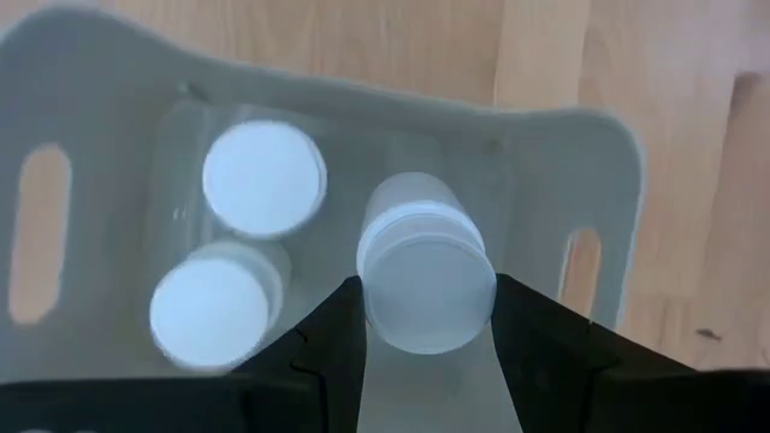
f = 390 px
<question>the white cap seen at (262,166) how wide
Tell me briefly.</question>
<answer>About 3.7 centimeters, judging by the image.</answer>
